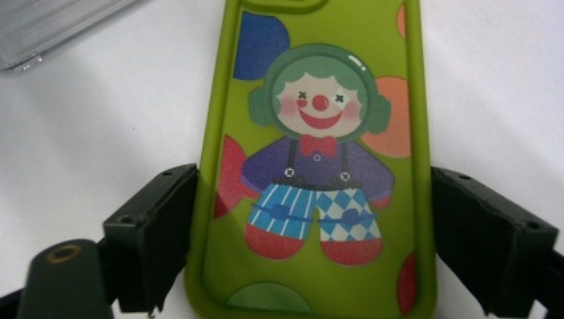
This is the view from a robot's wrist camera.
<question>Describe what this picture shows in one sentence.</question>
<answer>A green phone case with a cartoon clown on it sits between two black gripper fingers over a white surface, with part of a clear plastic object at the top left.</answer>
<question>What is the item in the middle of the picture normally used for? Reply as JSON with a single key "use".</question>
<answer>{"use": "protecting a phone"}</answer>
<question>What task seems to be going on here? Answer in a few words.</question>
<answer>Gripping a phone case</answer>
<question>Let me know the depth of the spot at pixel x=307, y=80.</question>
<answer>Roughly 3.7 inches</answer>
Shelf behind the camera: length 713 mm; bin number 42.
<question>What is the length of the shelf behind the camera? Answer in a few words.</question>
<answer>713 mm</answer>
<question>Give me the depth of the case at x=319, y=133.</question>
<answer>Roughly 3.5 inches</answer>
